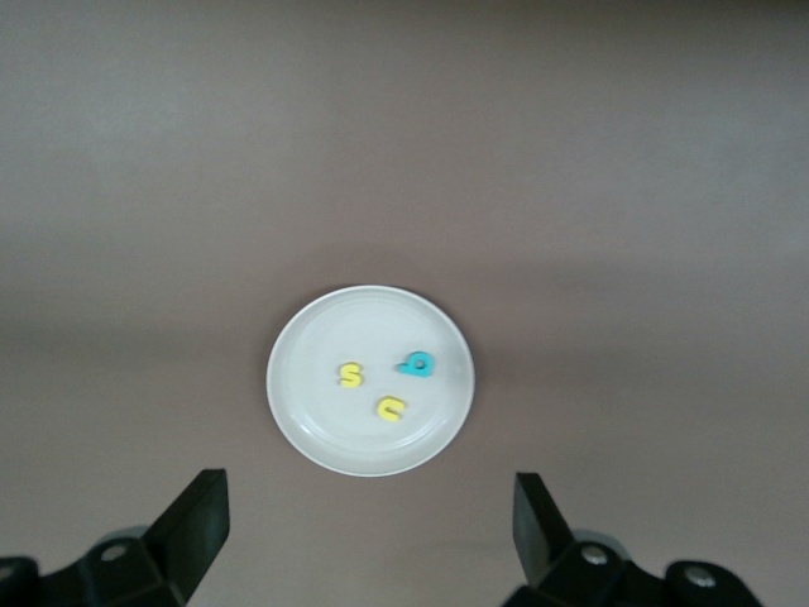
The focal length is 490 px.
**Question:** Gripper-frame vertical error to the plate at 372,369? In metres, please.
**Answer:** The gripper's vertical error to the plate at 372,369, expressed in its own frame, is 0.042 m down.

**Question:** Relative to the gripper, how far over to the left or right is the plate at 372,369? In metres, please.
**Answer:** 0.021 m left to line up with the plate at 372,369.

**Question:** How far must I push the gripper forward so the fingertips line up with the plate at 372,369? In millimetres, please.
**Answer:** Around 322 mm forward.

